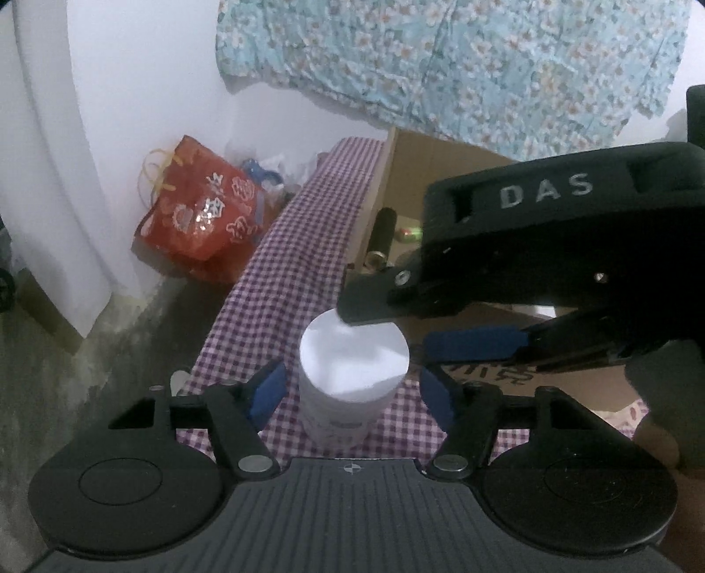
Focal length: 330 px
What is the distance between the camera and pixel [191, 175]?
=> 644 millimeters
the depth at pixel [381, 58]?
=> 704 millimeters
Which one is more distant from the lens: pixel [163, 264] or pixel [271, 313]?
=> pixel [163, 264]
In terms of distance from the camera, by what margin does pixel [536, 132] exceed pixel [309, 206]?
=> 398 millimeters
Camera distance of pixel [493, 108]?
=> 745 millimeters
